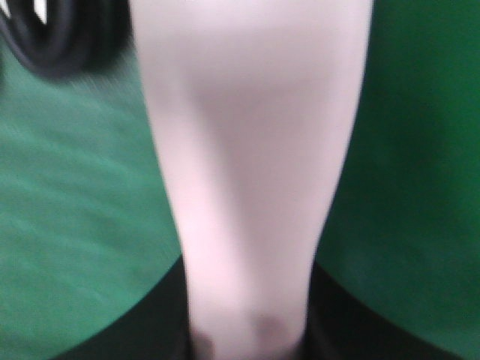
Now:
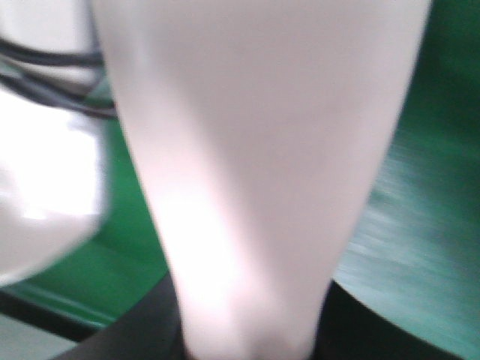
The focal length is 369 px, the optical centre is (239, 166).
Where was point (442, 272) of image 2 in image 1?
[57, 235]
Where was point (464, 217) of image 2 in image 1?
[46, 186]
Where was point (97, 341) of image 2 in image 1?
on the gripper
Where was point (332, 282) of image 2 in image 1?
on the gripper
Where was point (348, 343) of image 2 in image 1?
on the gripper
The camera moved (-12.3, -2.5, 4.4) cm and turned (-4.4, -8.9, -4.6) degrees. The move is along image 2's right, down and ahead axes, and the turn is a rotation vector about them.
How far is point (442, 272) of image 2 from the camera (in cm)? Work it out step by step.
In image 1: (57, 235)
Lens distortion: small
Without the rotation = (57, 235) rotated by (4.4, 8.9, 4.6) degrees = (122, 191)
Shift in x = 122 - 442 = -320 px
Pixels from centre = 122 - 239 = -117 px
Depth = (focal length · move right - pixels from centre · move ahead) / shift = (369 · (-12.3) - (-117) · 4.4) / (-320) = (-4538.7 - (-514.8)) / (-320) = -4023.9 / (-320) = 12.6 cm
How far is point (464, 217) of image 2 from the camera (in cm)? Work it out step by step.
In image 1: (46, 186)
Lens distortion: small
Without the rotation = (46, 186) rotated by (4.4, 8.9, 4.6) degrees = (114, 145)
Shift in x = 114 - 464 = -350 px
Pixels from centre = 114 - 239 = -125 px
Depth = (focal length · move right - pixels from centre · move ahead) / shift = (369 · (-12.3) - (-125) · 4.4) / (-350) = (-4538.7 - (-550)) / (-350) = -3988.7 / (-350) = 11.4 cm
